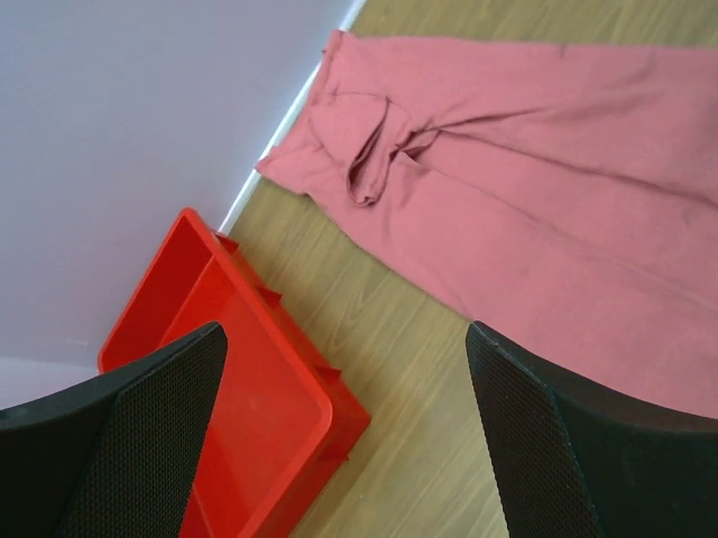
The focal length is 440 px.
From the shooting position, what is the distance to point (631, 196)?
33.5cm

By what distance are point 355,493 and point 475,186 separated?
12.45 inches

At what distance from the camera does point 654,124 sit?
13.22 inches

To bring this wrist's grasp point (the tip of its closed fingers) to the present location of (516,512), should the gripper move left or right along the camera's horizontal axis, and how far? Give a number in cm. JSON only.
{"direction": "right", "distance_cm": 4.3}

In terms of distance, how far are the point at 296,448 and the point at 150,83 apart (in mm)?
490

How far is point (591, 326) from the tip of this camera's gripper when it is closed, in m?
0.251

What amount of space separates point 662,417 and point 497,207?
352 millimetres

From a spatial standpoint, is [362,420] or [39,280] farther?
[39,280]

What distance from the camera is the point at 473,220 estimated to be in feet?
1.359

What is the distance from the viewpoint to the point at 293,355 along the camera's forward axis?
406mm

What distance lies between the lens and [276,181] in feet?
2.023

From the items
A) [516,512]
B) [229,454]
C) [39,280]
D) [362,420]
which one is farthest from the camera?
[39,280]

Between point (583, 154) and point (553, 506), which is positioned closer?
point (553, 506)

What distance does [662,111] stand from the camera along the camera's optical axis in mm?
335

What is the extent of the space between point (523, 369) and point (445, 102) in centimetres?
42.5

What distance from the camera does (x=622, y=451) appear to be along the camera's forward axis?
0.199 ft

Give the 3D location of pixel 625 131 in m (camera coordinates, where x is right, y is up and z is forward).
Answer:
(0.211, 0.115, 0.349)

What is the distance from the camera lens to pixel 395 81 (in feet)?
1.733

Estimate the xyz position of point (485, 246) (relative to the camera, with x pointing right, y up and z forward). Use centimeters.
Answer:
(11.2, 2.6, 39.9)

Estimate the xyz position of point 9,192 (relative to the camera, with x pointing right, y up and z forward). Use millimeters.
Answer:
(-432, 101, 533)

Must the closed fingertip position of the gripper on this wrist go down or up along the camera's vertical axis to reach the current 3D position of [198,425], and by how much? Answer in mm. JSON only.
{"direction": "down", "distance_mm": 24}

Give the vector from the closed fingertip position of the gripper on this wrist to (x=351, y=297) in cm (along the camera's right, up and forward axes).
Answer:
(-0.5, -0.7, 34.0)

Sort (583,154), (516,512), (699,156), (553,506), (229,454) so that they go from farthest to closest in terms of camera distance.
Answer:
(229,454) > (583,154) > (699,156) > (516,512) > (553,506)

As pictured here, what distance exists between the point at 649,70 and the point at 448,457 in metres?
0.357

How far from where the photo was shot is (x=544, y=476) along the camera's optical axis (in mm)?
87

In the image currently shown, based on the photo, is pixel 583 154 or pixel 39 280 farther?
pixel 39 280

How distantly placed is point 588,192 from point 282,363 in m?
0.370
